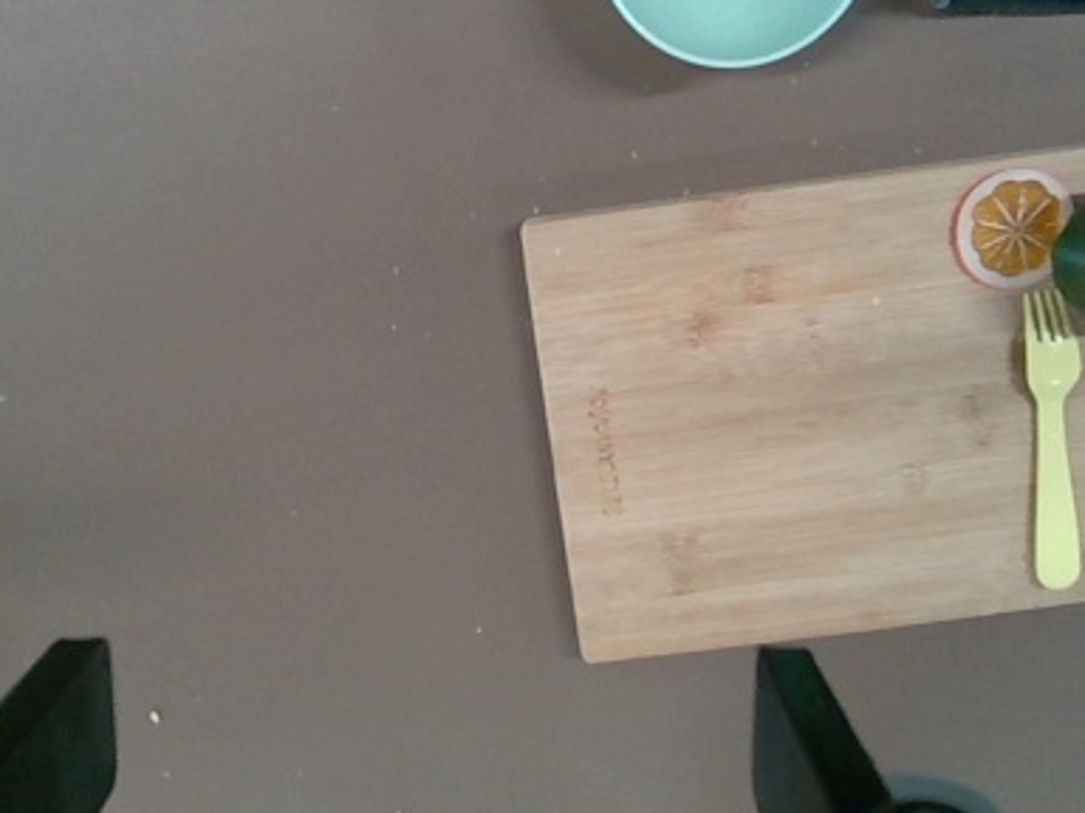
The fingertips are 385 millimetres off the table.
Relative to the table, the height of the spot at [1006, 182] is 17 millimetres.
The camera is 532 millimetres above the table.
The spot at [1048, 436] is 15 millimetres above the table.
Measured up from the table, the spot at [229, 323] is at 0 millimetres.
